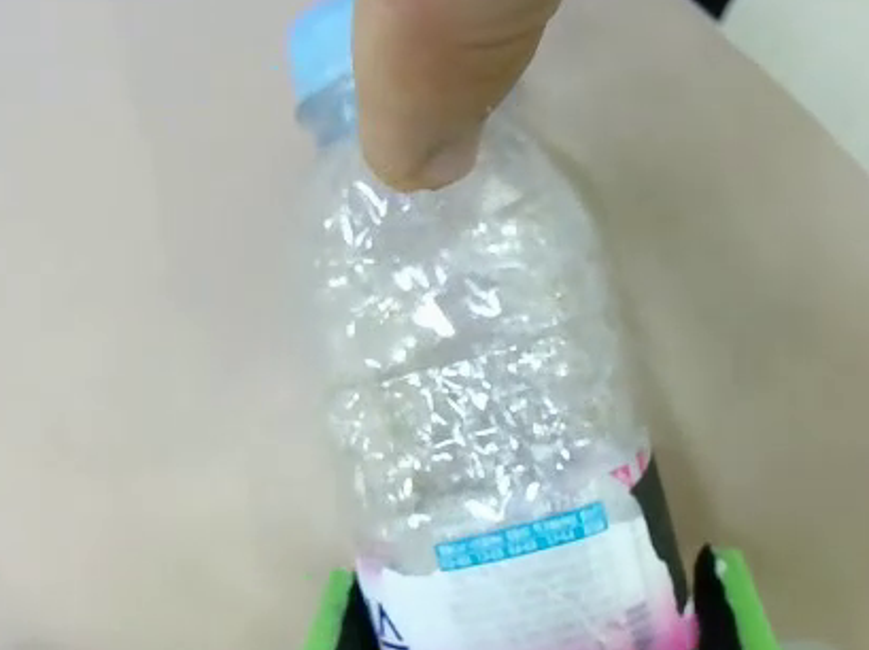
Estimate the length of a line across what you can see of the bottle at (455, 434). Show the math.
Physical size ≈ 4.8 cm
Edges: (342, 464), (630, 390)
Apparent size = √((630 − 342)² + (464 − 390)²) = 297 px
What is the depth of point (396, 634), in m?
0.120
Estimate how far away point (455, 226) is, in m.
0.119
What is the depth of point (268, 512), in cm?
16.5
